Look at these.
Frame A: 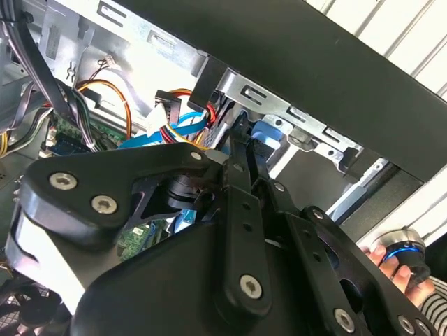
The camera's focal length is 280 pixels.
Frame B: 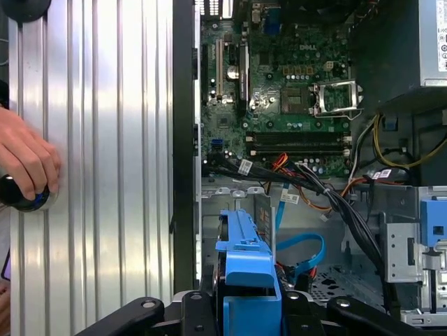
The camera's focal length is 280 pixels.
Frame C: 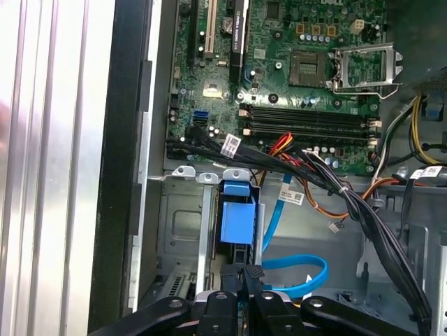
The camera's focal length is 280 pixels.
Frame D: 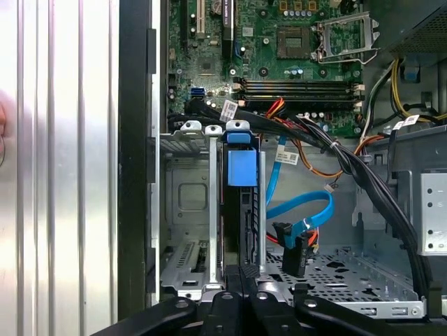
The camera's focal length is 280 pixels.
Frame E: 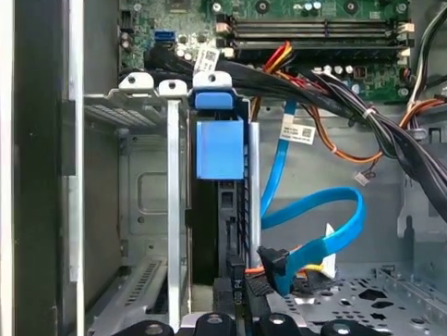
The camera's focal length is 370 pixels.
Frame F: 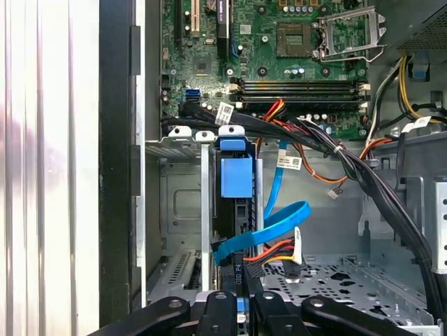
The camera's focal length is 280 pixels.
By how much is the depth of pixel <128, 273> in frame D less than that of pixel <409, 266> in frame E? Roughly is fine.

14 cm.

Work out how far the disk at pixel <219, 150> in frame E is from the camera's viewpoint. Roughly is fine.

17 cm.

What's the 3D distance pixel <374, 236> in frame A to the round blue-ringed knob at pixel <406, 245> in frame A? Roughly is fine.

4 cm.

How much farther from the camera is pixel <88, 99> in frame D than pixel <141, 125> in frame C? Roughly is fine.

19 cm.

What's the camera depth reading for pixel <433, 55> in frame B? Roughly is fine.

29 cm.

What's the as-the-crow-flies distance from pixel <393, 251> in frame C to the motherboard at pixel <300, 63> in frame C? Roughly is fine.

22 cm.

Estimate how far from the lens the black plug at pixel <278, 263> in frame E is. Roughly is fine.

15 cm.

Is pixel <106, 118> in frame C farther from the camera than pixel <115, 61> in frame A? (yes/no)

No.

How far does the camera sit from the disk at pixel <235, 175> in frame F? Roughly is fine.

19 cm.

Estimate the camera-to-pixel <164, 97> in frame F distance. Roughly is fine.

32 cm.

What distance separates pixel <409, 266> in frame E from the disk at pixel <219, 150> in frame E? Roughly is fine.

25 cm.

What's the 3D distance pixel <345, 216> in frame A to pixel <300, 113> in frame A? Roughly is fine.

7 cm.

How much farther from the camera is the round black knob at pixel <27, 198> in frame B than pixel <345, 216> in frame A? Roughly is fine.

22 cm.

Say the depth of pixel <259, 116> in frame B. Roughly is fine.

43 cm.

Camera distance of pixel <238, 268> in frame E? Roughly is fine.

17 cm.

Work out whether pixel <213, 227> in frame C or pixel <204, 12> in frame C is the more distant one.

Pixel <204, 12> in frame C.

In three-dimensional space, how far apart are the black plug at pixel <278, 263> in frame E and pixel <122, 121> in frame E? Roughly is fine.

17 cm.

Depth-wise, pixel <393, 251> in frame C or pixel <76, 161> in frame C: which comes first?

Pixel <393, 251> in frame C.

